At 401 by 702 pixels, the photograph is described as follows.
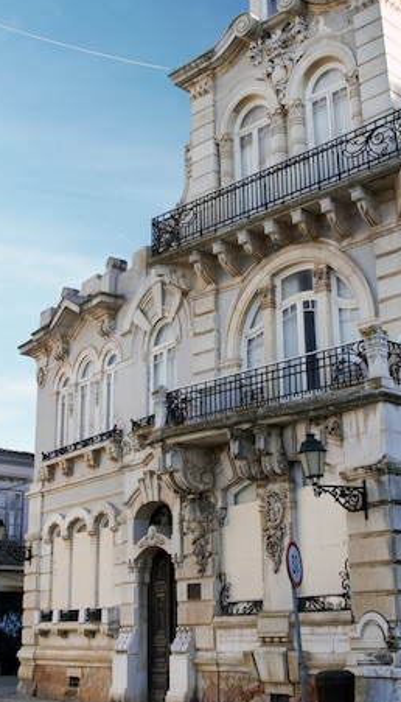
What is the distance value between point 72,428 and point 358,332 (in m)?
10.9

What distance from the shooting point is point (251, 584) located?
56.4ft

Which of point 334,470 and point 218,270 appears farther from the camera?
point 218,270

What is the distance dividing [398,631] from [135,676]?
784 centimetres

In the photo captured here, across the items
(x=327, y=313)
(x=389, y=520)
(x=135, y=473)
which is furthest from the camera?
(x=135, y=473)

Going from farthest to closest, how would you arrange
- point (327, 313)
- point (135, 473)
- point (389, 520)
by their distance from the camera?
point (135, 473)
point (327, 313)
point (389, 520)

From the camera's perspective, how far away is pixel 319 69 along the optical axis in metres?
18.7

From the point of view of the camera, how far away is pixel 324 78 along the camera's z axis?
1870 centimetres

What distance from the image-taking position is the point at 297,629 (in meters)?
12.5

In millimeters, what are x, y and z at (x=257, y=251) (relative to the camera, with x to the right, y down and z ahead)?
(1113, -1952, 18407)

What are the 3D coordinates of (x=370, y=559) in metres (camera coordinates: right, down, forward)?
(2.58, 3.15, 14.43)

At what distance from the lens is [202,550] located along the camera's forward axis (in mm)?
18074

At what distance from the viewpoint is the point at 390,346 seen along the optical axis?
50.1 ft

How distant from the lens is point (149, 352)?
22026 millimetres

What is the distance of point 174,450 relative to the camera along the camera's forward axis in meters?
17.9

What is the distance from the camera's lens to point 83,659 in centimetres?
2243

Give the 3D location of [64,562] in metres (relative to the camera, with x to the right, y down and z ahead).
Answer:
(-3.44, 5.35, 24.28)

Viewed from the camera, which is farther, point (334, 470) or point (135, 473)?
point (135, 473)

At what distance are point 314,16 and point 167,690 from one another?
14.0 m

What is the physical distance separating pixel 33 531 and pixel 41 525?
0.44 metres

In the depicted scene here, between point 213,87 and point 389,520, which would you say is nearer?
point 389,520

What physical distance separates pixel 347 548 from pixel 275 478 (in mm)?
1966

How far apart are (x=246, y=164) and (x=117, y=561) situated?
30.4 ft
